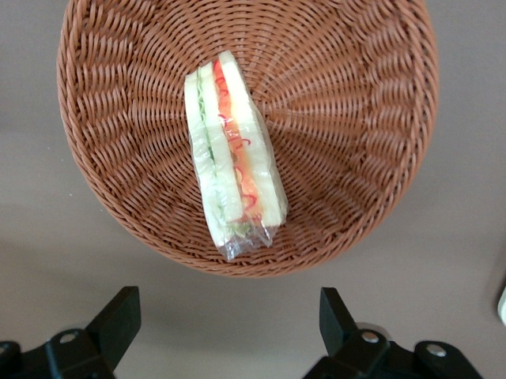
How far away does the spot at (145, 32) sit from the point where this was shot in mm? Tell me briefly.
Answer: Looks like 259 millimetres.
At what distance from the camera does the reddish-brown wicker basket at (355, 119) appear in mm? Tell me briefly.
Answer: 271 millimetres.
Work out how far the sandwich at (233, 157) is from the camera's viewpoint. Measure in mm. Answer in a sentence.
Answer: I'd say 208 millimetres.
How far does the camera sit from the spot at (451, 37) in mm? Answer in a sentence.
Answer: The depth is 252 millimetres.
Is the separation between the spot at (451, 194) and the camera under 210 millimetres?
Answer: no
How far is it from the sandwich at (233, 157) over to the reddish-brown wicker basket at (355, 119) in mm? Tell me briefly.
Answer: Looks like 129 millimetres.
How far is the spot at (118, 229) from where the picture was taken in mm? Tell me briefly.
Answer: Looks like 339 millimetres.
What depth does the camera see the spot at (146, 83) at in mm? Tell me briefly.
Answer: Roughly 272 millimetres.
